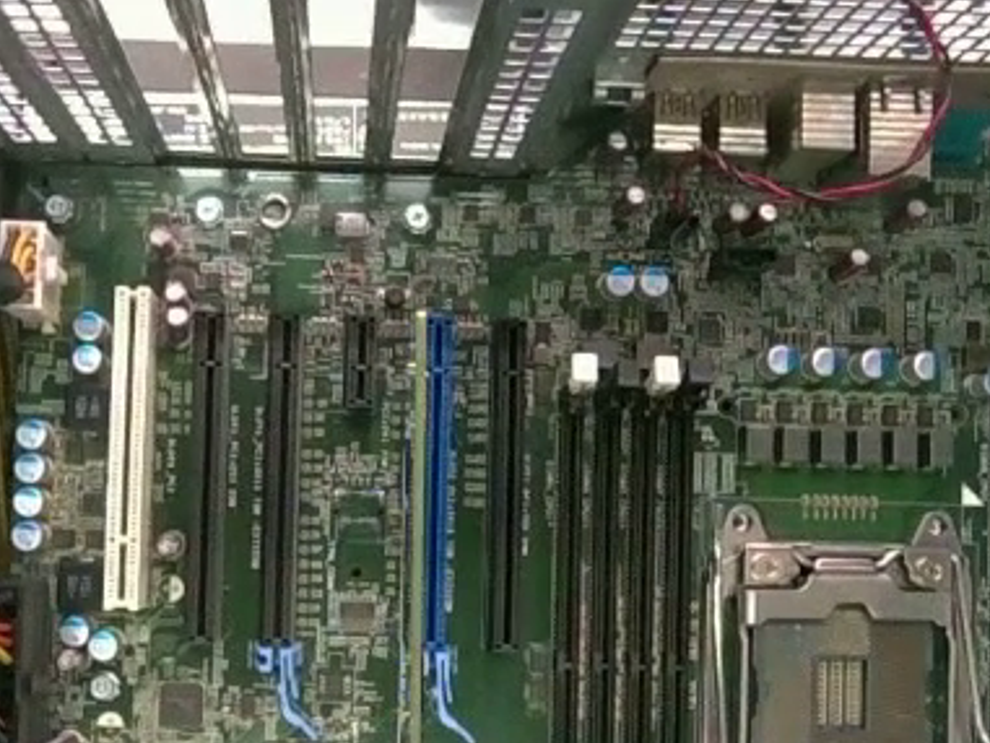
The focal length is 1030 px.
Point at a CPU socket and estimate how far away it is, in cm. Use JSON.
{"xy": [840, 713], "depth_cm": 28.5}
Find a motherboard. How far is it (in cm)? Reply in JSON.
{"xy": [643, 526], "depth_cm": 28.5}
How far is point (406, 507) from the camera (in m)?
0.28
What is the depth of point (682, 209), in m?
0.27
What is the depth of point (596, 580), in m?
0.28
